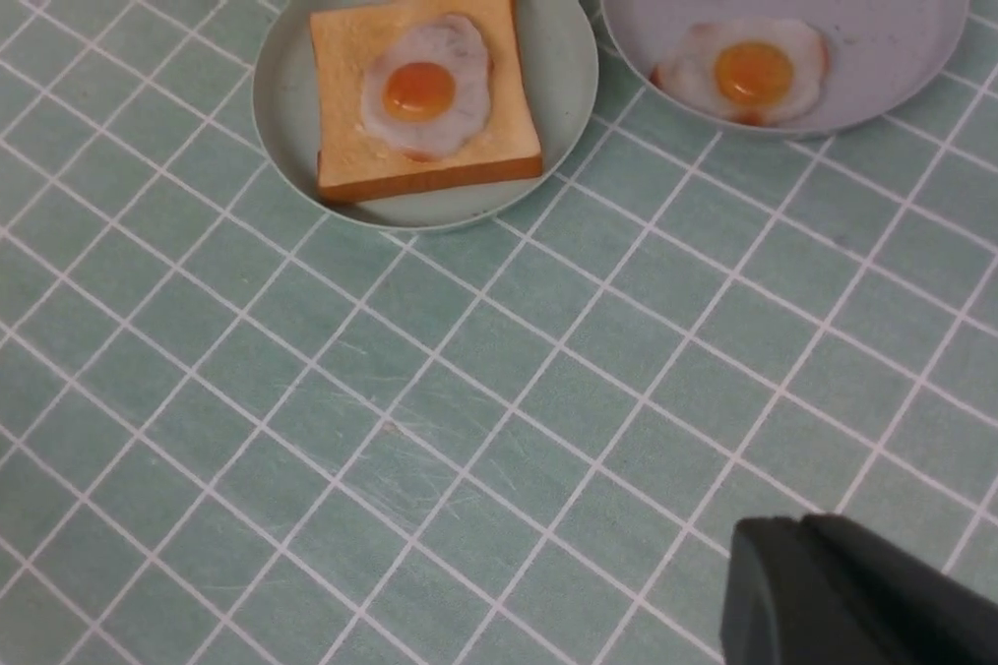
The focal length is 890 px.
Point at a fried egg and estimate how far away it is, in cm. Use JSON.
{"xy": [744, 70], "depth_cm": 47.3}
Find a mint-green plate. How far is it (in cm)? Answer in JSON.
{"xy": [556, 32], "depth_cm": 49.6}
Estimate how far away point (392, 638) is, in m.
0.401
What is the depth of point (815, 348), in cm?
42.6
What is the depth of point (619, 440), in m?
0.421
